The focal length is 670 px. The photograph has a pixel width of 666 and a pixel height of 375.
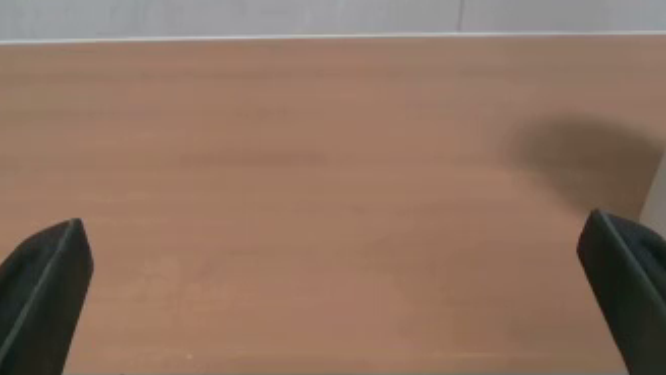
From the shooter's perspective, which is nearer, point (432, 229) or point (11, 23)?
point (432, 229)

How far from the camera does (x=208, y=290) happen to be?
0.47 metres

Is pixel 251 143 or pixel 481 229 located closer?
pixel 481 229

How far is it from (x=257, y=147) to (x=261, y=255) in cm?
17.9

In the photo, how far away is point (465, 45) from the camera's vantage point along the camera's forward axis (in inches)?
36.62

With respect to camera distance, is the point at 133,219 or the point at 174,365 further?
the point at 133,219

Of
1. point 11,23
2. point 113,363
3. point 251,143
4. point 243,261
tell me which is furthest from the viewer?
point 11,23

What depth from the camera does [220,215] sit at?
55.5 cm

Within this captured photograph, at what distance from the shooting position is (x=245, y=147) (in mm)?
658

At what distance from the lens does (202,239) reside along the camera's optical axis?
52.2 centimetres

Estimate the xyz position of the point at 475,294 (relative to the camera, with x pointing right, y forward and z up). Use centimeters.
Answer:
(10.0, 47.5, -7.6)

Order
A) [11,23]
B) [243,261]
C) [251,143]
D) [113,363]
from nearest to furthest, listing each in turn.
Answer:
[113,363], [243,261], [251,143], [11,23]

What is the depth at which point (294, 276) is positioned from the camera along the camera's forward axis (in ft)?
1.60

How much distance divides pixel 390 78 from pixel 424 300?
0.41 metres

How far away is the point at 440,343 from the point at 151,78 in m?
0.53

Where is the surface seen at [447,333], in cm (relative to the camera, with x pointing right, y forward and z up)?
(7.5, 44.1, -9.7)

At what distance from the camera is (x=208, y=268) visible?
0.49 metres

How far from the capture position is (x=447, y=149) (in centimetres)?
66.4

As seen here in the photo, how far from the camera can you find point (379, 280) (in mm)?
485

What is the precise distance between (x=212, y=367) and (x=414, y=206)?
0.24 m

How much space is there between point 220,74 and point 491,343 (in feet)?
1.69

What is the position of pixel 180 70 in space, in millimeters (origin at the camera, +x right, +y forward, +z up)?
(-190, 834, 143)

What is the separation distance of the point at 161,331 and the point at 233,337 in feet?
0.16
